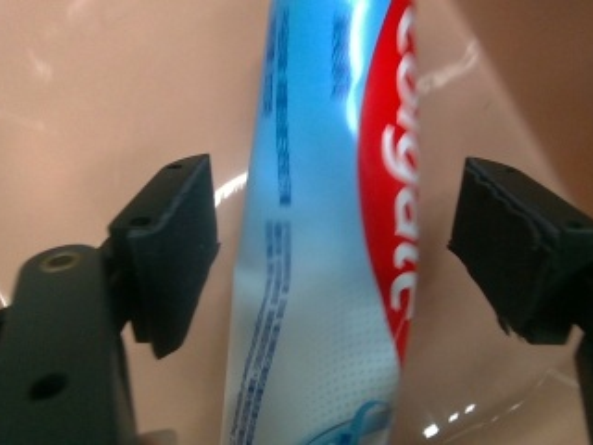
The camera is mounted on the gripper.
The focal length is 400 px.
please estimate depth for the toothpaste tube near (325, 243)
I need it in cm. 9.3 cm.
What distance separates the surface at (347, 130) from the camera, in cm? 9.1 cm.
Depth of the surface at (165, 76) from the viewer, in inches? 5.4 in.
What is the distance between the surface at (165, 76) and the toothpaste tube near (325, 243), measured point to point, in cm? 8.6 cm.
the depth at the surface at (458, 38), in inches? 5.2 in.
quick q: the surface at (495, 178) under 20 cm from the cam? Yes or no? Yes.
